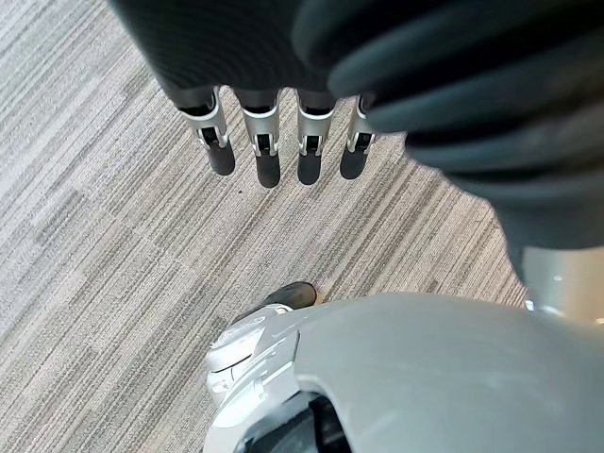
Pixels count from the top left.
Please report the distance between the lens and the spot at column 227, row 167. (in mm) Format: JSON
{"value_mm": 184}

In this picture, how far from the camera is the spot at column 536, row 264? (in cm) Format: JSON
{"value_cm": 12.9}

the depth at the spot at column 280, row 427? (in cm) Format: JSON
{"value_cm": 13.3}

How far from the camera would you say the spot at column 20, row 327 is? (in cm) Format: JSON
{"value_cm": 57.0}

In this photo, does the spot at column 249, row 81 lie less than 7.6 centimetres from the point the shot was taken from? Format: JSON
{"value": false}

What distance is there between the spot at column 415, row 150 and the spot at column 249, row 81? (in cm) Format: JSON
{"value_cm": 7.1}

